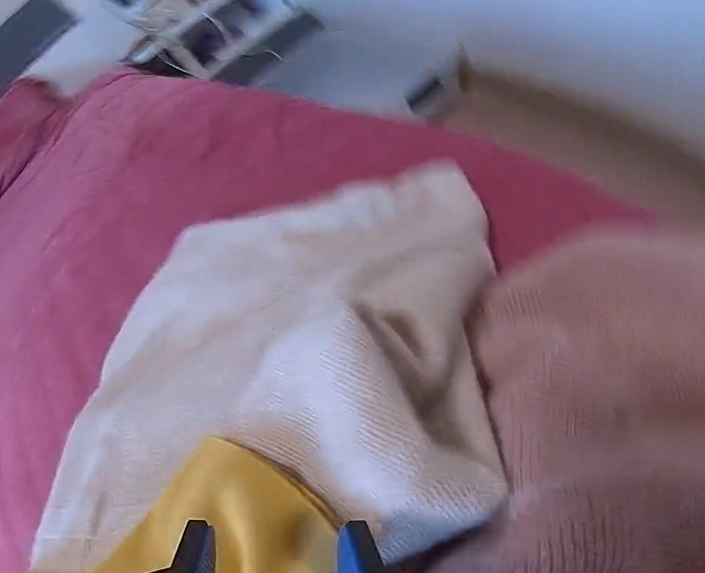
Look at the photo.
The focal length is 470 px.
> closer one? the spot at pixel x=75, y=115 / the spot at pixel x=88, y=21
Looks like the spot at pixel x=75, y=115.
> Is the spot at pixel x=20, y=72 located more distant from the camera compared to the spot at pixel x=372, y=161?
Yes.
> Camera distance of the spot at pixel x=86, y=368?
About 15.8 in.
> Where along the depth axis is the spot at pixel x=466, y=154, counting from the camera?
Somewhere near 13.8 in.
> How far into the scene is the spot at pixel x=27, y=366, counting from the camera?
Looks like 18.3 in.
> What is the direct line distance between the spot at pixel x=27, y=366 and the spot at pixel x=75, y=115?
Roughly 40.3 in in a straight line.
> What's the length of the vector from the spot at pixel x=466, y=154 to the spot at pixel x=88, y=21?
Looks like 68.6 in.
